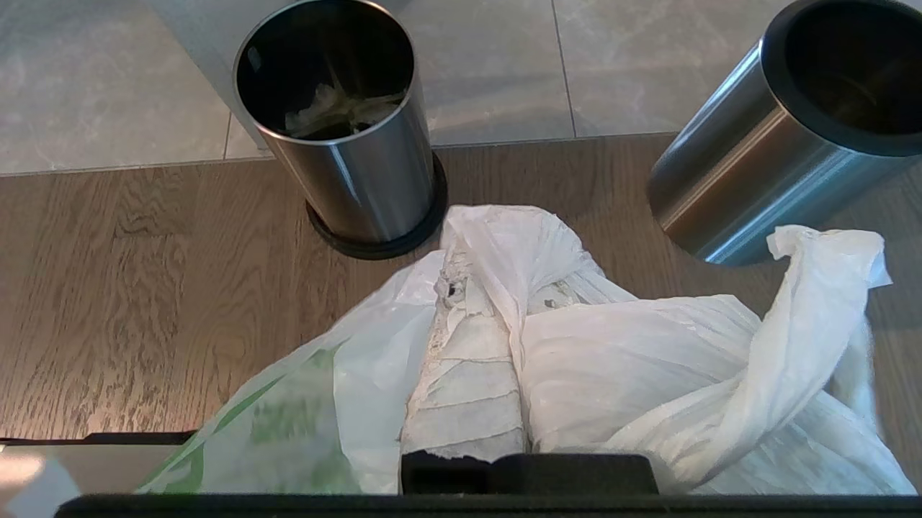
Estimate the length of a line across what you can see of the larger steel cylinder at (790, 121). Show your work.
Physical span ≈ 20.2 cm
Edge pixels: (731, 73), (872, 188)
Span in the image = √((872 - 731)² + (188 - 73)²) = 182 px
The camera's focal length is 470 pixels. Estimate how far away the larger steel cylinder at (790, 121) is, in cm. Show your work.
Depth = focal length × physical span / span in the image = 470 × 20.2 / 182 = 52.2 cm
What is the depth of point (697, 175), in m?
0.647
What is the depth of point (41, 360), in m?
0.691
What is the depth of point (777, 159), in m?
0.534
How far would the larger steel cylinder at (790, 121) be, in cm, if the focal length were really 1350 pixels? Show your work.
Depth = focal length × physical span / span in the image = 1350 × 20.2 / 182 = 149.8 cm
